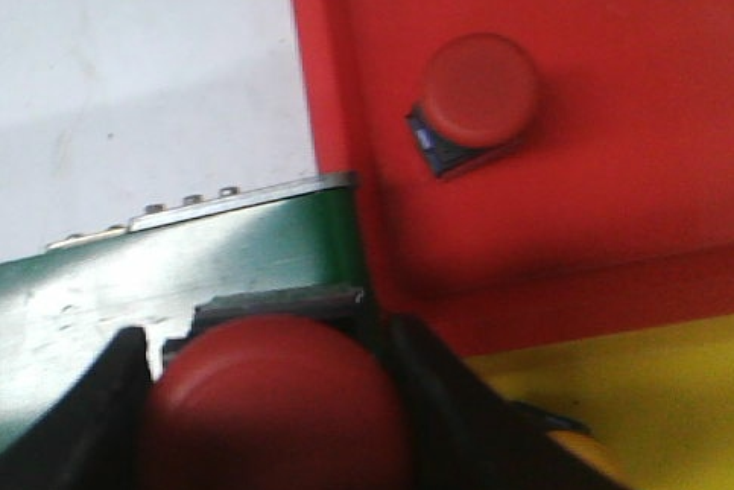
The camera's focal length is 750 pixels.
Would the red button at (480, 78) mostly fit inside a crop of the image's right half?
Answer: yes
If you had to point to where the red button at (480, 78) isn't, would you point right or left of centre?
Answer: left
